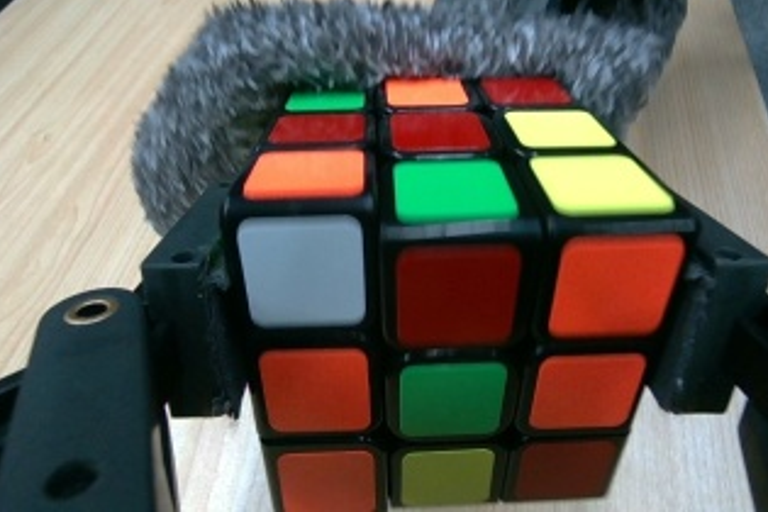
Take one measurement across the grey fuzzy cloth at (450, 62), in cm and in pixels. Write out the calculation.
Actual span ≈ 14.7 cm
Opposite edges: (138, 131), (684, 12)
Apparent span = √((684 - 138)² + (131 - 12)²) = 559 px
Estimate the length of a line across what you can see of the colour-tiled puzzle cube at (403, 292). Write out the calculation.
Actual span ≈ 6.0 cm
Opposite edges: (236, 301), (677, 278)
Apparent span = √((677 - 236)² + (301 - 278)²) = 442 px
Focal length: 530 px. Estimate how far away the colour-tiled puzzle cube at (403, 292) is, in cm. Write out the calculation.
Distance from the camera = focal length · actual span / apparent span = 530 · 6.0 / 442 = 7.2 cm
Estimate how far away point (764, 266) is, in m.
0.071
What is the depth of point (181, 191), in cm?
11.8
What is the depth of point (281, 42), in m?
0.105
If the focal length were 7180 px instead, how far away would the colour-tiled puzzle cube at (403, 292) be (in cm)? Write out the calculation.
Distance from the camera = focal length · actual span / apparent span = 7180 · 6.0 / 442 = 97.5 cm
